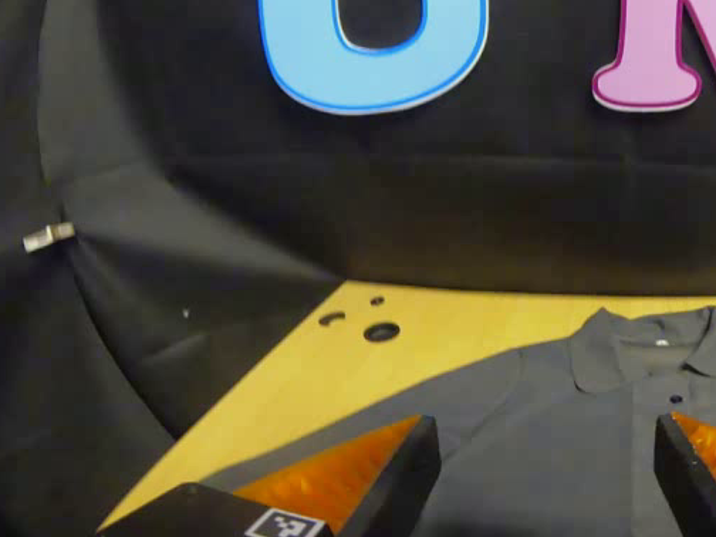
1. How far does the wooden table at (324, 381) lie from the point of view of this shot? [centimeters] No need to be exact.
58
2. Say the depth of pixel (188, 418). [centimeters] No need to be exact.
80
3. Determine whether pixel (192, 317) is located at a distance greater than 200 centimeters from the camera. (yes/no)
No
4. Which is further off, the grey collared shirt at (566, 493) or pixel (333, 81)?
pixel (333, 81)
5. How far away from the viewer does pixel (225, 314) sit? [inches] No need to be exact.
32
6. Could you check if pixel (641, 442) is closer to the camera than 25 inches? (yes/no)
Yes
